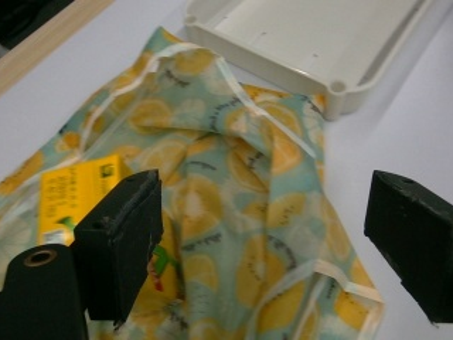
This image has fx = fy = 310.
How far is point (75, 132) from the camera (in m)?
0.256
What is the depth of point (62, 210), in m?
0.140
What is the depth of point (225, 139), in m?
0.238
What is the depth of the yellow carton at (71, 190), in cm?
13.7
